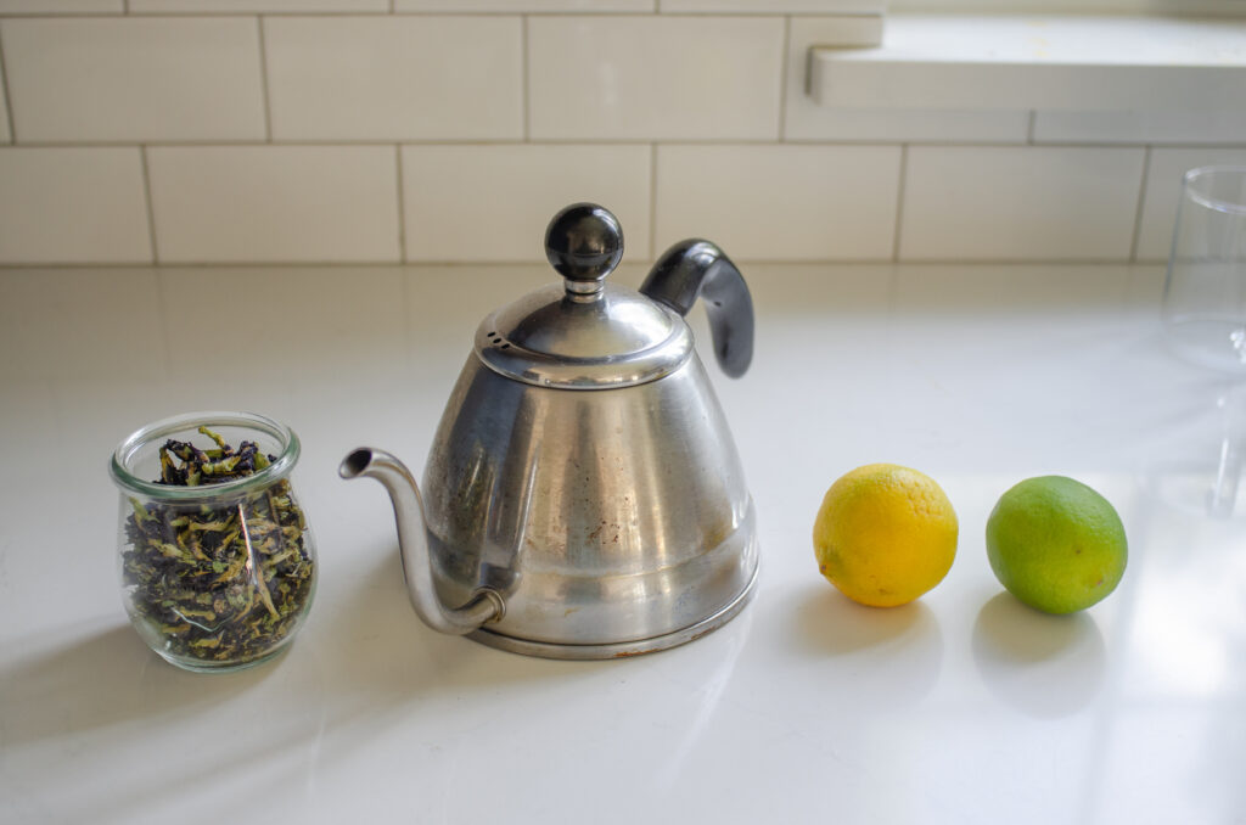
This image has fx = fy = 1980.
Question: Whats the length of the kettle base rim near <618, 647>
[centimeters] Roughly is fine. Write numbers in words.
Answer: Fifteen centimetres

Question: Would you mind estimating how wide the lemon near <885, 534> is, in centimeters? Roughly is fine. Write numbers in words.
Answer: Eight centimetres

Question: How much is the width of the glass jar, in centimeters? Roughly is fine. Write numbers in words.
Answer: Nine centimetres

Question: What would you say the width of the stainless steel kettle is, in centimeters? Roughly is fine. Write numbers in words.
Answer: Twenty-two centimetres

